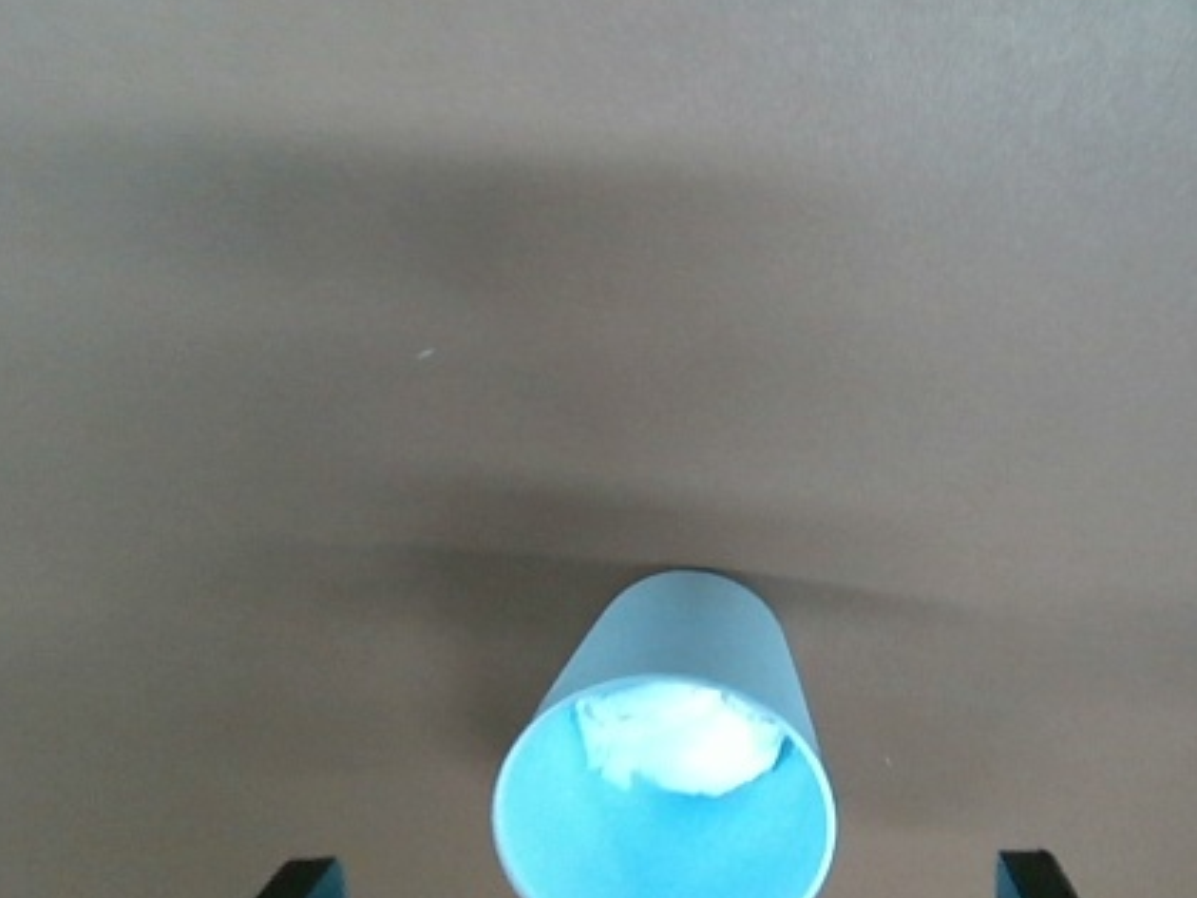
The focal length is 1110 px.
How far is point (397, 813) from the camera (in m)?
0.339
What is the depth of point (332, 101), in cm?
27.4
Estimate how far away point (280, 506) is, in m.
0.308
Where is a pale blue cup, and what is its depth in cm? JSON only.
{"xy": [668, 808], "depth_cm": 30.2}
